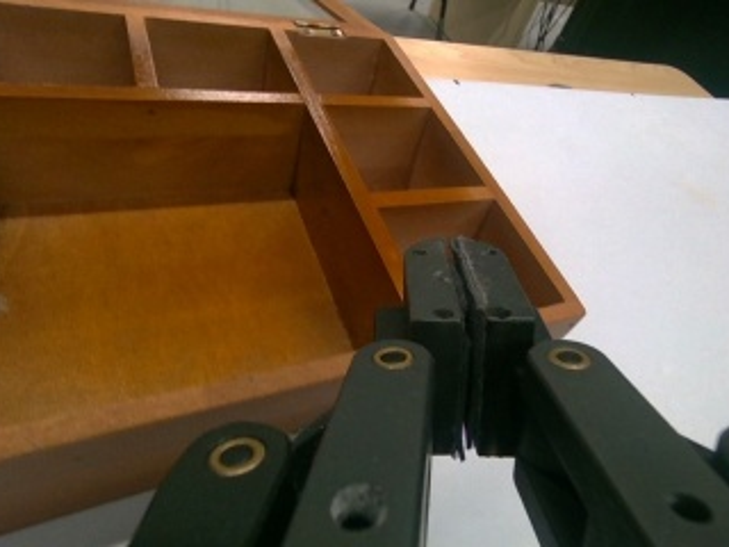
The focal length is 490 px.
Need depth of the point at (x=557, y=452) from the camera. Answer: 63 mm.
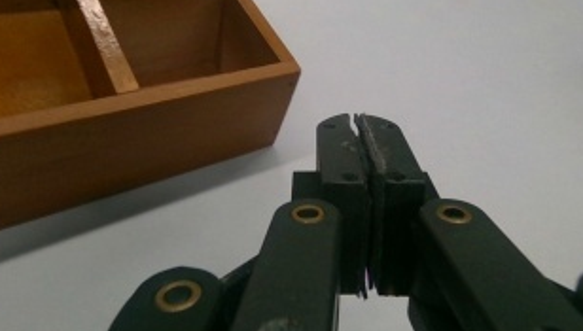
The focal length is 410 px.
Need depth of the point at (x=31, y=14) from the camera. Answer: 208 mm.
